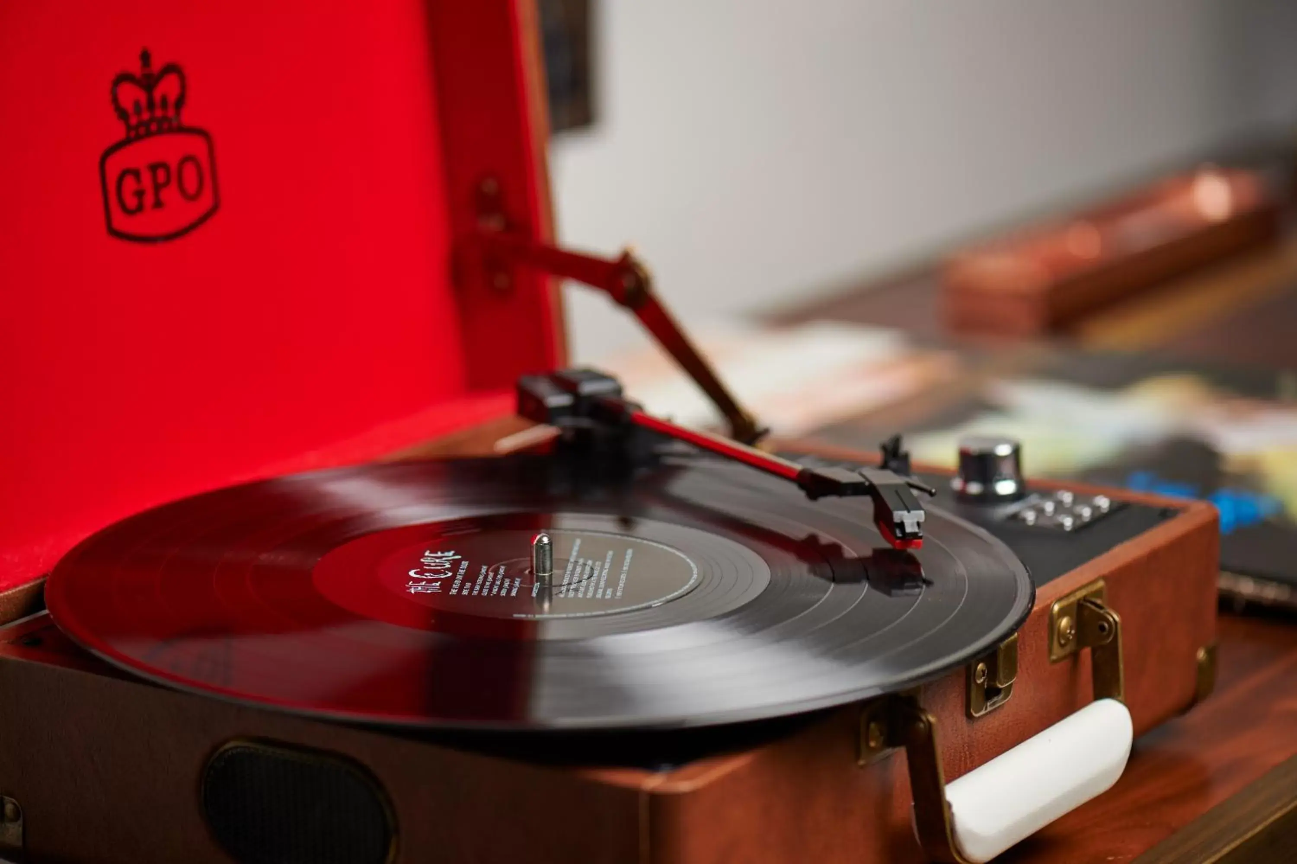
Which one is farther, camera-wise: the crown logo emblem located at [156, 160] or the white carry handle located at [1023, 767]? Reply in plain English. The crown logo emblem.
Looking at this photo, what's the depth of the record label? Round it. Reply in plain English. 31 inches or so.
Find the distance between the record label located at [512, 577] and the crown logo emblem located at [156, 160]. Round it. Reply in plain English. That's roughly 9 inches.
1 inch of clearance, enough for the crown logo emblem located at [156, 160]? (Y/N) N
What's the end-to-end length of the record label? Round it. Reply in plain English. 4 inches, roughly.
